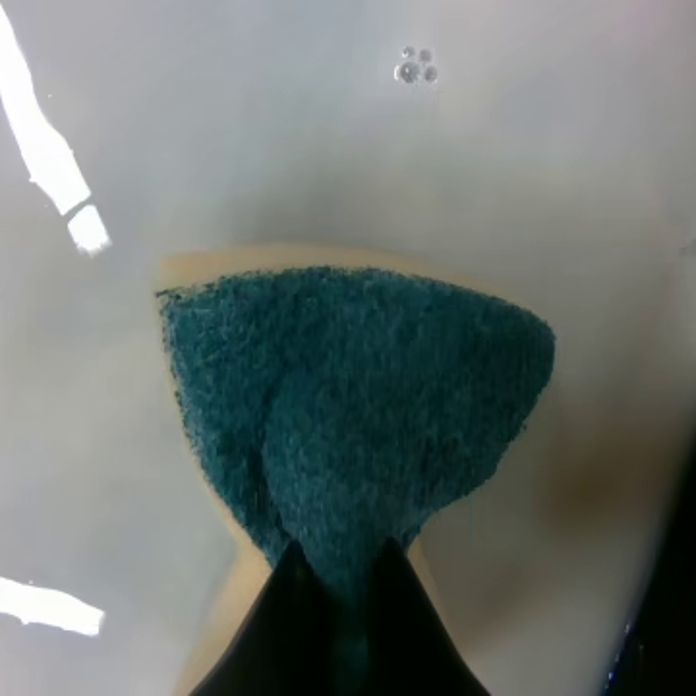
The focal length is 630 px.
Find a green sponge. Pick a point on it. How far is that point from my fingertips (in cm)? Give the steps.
Where the fingertips would meet: at (340, 571), depth ≈ 9.5 cm
Green sponge: at (360, 374), depth ≈ 9.8 cm
Forward = object depth - fingertip depth = 9.8 - 9.5 = 0.3 cm
Right of the fingertips ≈ 0.3 cm
Down from the fingertips ≈ -3.0 cm
Total distance = √(forward² + right² + down²) = √(0.3² + 0.3² + (-3.0)²) = 3.0 cm
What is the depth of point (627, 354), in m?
0.13
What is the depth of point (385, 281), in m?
0.10
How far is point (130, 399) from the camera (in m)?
0.12
